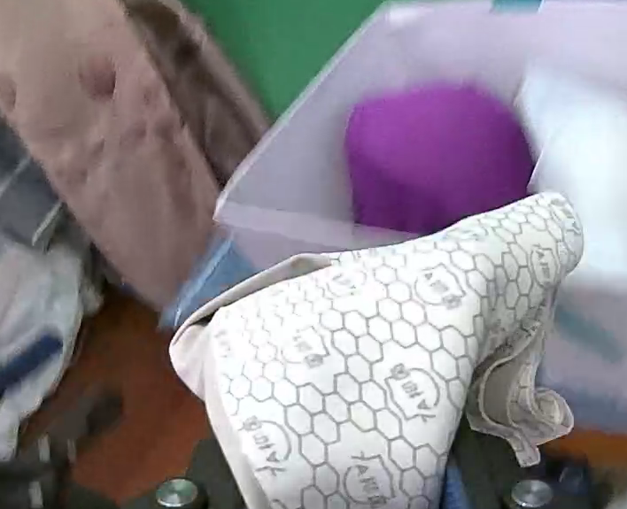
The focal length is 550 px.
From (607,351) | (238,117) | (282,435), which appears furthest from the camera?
(238,117)

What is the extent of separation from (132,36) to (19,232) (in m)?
0.47

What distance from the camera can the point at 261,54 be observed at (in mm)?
821

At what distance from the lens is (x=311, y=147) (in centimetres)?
35.0

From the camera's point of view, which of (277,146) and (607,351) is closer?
(607,351)

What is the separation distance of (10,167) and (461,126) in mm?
922

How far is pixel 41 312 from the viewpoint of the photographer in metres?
1.14

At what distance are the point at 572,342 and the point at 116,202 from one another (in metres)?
0.77

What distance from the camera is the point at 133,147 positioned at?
0.81 metres

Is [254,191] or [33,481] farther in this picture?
[254,191]

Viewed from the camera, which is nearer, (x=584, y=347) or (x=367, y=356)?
(x=367, y=356)

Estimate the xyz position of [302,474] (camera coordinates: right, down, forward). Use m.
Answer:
(-0.002, 0.035, 0.083)

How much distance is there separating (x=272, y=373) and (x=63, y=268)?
47.45 inches

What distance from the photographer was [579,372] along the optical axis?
24.1 cm

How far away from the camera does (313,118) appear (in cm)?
34.8

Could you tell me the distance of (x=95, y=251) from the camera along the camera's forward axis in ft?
3.96

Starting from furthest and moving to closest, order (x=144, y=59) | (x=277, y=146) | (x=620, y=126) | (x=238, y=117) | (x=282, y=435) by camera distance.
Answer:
(x=238, y=117) > (x=144, y=59) > (x=277, y=146) > (x=620, y=126) > (x=282, y=435)

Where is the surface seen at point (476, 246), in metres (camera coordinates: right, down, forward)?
(0.034, -0.002, 0.109)

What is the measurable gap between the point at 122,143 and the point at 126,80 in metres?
0.10

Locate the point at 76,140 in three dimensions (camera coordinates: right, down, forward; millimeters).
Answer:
(-372, -175, 782)

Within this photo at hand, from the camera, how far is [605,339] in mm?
208

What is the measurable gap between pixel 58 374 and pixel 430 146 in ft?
3.79

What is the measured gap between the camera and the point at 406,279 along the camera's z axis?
0.10 metres
